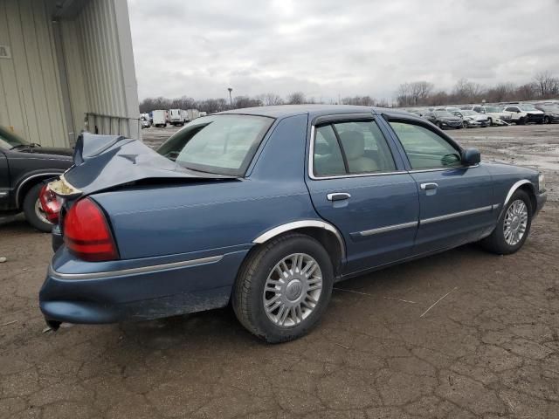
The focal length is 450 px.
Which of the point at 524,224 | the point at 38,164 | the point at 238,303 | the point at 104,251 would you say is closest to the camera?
the point at 104,251

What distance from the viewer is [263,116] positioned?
334 cm

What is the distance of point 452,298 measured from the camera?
12.4ft

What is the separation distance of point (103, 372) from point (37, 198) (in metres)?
4.19

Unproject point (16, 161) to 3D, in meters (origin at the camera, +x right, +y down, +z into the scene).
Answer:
(-3.48, -0.63, 6.00)

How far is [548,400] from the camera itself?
2.46 m

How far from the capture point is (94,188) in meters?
2.50

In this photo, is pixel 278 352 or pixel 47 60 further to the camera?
pixel 47 60

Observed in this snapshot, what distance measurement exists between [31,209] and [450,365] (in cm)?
557

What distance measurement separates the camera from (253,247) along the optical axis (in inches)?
110

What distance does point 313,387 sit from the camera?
8.50 feet

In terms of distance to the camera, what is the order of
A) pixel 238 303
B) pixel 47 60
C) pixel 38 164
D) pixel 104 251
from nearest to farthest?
pixel 104 251, pixel 238 303, pixel 38 164, pixel 47 60

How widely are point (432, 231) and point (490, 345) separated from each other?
3.58ft

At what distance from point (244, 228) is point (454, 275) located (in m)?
2.48

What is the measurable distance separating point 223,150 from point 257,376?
155cm

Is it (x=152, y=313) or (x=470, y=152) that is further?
(x=470, y=152)

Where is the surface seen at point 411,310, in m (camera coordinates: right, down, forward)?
(1.04, 0.79, 3.56)

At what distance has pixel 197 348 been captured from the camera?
3.02 m

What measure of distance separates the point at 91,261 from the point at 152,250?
32cm

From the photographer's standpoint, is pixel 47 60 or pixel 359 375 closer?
pixel 359 375

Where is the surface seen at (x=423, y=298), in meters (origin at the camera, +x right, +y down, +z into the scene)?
(1.19, 0.74, 3.78)

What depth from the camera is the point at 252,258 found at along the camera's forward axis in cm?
282

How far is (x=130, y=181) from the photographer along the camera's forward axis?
248 centimetres
